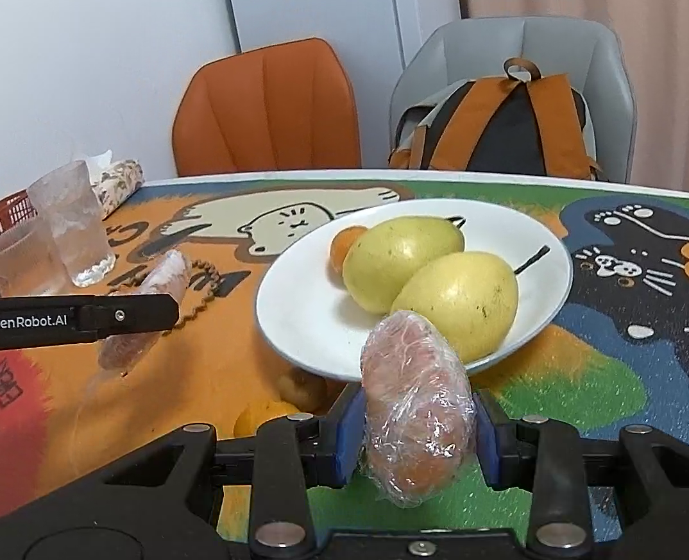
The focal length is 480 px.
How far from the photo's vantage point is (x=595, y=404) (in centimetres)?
22.6

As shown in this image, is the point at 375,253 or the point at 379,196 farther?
the point at 379,196

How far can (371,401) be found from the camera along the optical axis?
0.445 ft

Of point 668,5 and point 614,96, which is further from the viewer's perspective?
point 668,5

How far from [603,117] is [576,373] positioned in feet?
1.92

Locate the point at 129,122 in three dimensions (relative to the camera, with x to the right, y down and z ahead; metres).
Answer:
(-0.520, -0.363, 1.008)

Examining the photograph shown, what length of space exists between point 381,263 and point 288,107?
95.7 cm

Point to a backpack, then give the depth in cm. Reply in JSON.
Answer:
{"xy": [505, 128], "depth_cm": 70.7}

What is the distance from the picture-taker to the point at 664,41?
105.4cm

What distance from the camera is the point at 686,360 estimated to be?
0.23 meters

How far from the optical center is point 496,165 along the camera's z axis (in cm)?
69.2

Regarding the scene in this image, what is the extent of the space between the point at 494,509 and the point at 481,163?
60.3cm

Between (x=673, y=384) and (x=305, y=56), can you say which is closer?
(x=673, y=384)

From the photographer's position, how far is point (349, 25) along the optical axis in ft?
3.50

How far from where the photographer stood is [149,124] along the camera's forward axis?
1064mm

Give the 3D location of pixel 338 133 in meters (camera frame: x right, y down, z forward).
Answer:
(-0.020, -0.342, 1.090)

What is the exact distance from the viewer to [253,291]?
40.1cm

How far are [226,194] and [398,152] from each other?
33.7 cm
